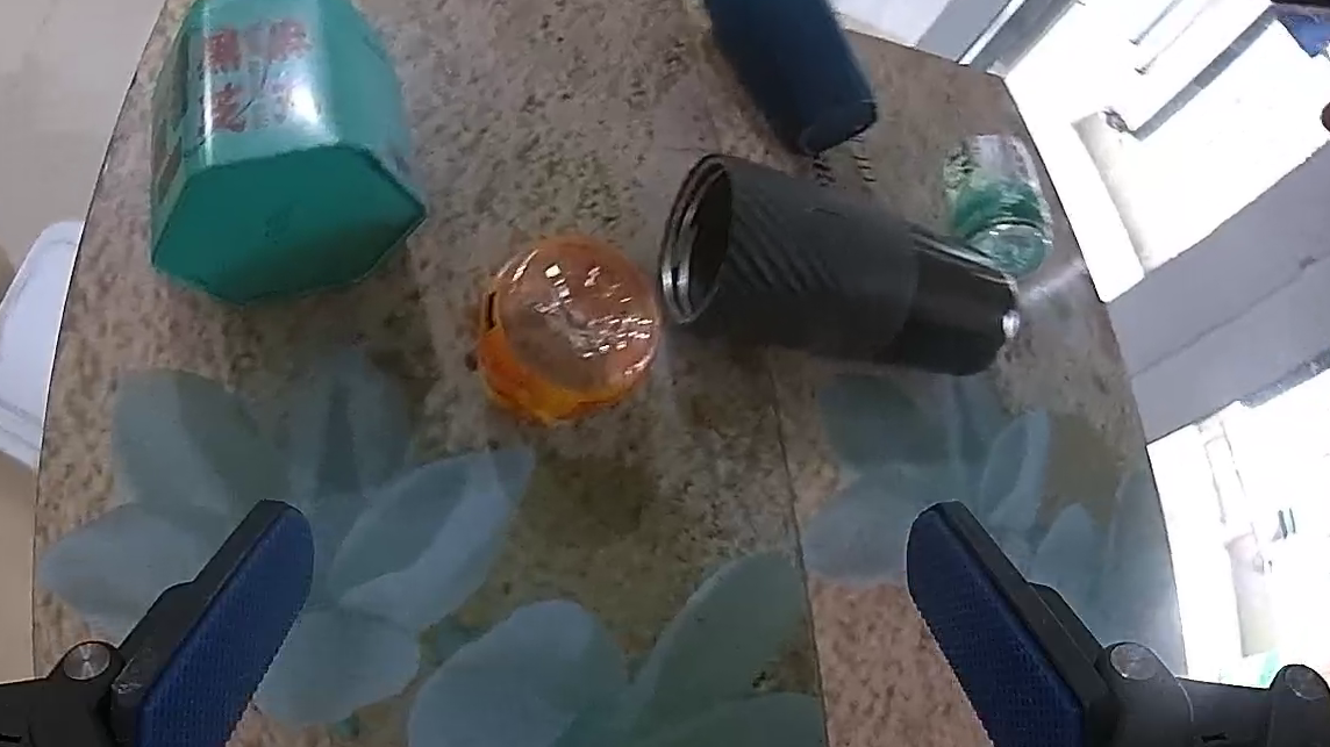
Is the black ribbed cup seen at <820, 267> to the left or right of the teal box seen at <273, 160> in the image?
Right

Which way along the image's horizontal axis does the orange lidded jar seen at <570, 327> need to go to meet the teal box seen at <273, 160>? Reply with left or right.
Left

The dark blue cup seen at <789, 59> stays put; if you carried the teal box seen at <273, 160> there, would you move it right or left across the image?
Right

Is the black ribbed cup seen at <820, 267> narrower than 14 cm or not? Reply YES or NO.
YES

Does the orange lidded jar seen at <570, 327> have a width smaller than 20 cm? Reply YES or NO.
YES

